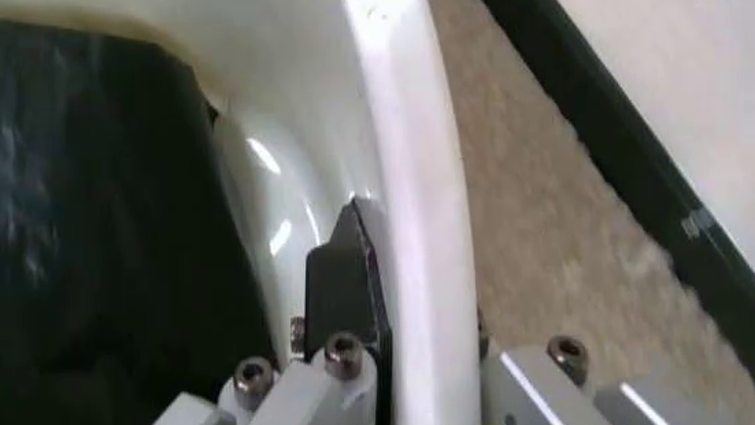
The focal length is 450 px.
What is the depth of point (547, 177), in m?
0.350
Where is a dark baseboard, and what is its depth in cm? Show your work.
Location: (628, 154)
Edges: (581, 140), (631, 104)
Span in the image = √((631 − 581)² + (140 − 104)²) = 62 px
Real span ≈ 4.3 cm
Distance = focal length × real span / span in the image = 450 × 4.3 / 62 = 31.2 cm
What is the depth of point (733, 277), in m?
0.307
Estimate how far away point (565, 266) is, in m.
0.344
